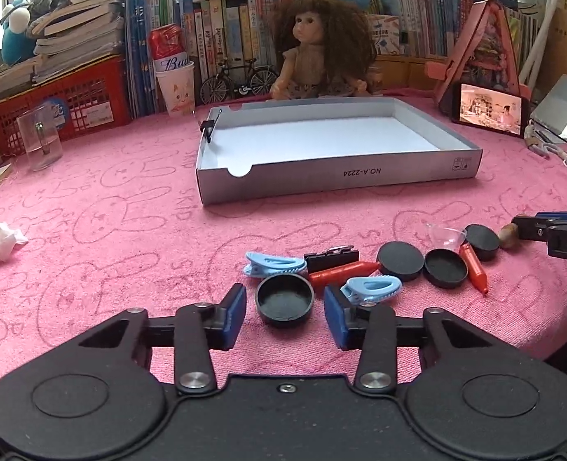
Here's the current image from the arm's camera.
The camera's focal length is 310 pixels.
What's the camera depth reading for the black round cap at (x=284, y=299)? Reply in plain English.
Answer: I'd say 17.8 cm.
quick check: the grey cardboard box lid at (x=339, y=171) or the doll at (x=322, y=52) closer to cam? Reply in plain English.
Answer: That's the grey cardboard box lid.
Could you estimate how far the red basket at (x=62, y=101) is from the camera? Reply in plain English.
Answer: Roughly 48.9 cm from the viewpoint.
Tell which is farther away: the point at (x=278, y=122) or the black binder clip at (x=209, y=125). Reply in plain English.
Answer: The point at (x=278, y=122).
I want to know how far the point at (x=140, y=154) is from the camera. Reply in plain English.
Answer: The camera is 39.3 cm from the point at (x=140, y=154).
Depth reading at the point at (x=274, y=264)? Reply in plain English.
Answer: Looks like 19.3 cm.
Range to the point at (x=86, y=224)? Reply in plain English.
Answer: Somewhere near 26.3 cm.
